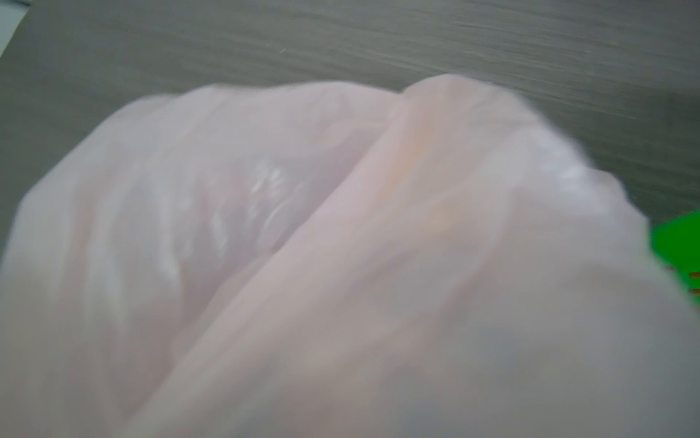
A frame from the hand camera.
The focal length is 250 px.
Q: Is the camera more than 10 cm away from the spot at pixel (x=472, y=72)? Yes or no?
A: Yes
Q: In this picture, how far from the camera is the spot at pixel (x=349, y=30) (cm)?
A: Approx. 22.6 cm
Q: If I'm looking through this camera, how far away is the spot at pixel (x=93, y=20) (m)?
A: Approx. 0.251 m
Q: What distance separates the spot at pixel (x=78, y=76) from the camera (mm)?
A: Approx. 239 mm
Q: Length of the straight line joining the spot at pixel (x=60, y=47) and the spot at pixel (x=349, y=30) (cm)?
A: Approx. 29.2 cm
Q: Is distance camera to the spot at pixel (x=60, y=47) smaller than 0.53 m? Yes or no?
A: Yes
